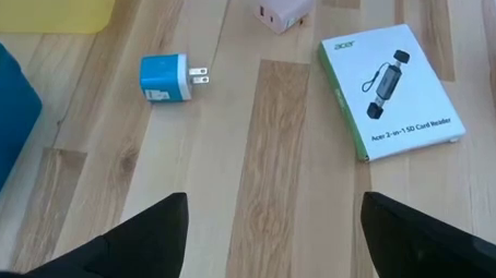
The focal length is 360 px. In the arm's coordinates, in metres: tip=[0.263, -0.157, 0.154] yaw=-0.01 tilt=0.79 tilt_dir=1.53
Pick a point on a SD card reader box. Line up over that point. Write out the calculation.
SD card reader box: at (391, 91)
Where the gripper would land: (254, 269)
Offset right in the picture: about 0.118 m
Offset up in the picture: about 0.142 m
Picture right, in the arm's axes = (cos(yaw), sin(yaw)) = (cos(-0.01), sin(-0.01)) = (1.000, -0.010)
Picture up, in the arm's axes = (-sin(yaw), cos(yaw)) = (0.010, 1.000)
Move = offset right * picture right + offset up * picture up = 0.118 * (1.000, -0.010) + 0.142 * (0.010, 1.000) = (0.119, 0.141) m
New position = tip + move = (0.263, -0.157) + (0.119, 0.141) = (0.382, -0.016) m
Distance to move = sqrt(0.119^2 + 0.141^2) = 0.185 m
Lined up before the move (within 0.02 m)? 0.185 >= 0.02, so no
